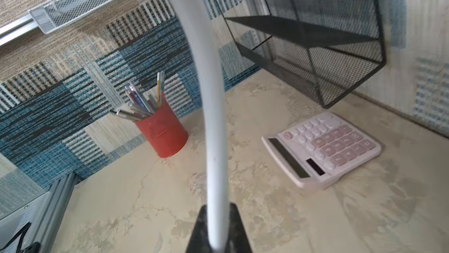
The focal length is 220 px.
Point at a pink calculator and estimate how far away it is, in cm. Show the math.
Location: (322, 151)
Edges: (307, 119), (342, 176)
Span in the image = sqrt((342 - 307)^2 + (176 - 119)^2) = 67 px
Actual span: about 11.6 cm
Depth = focal length * actual span / span in the image = 220 * 11.6 / 67 = 38.1 cm
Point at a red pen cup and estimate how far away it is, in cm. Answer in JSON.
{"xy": [162, 134], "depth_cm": 52.7}
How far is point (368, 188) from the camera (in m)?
0.305
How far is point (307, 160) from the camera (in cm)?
34.8
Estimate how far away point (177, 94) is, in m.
0.722
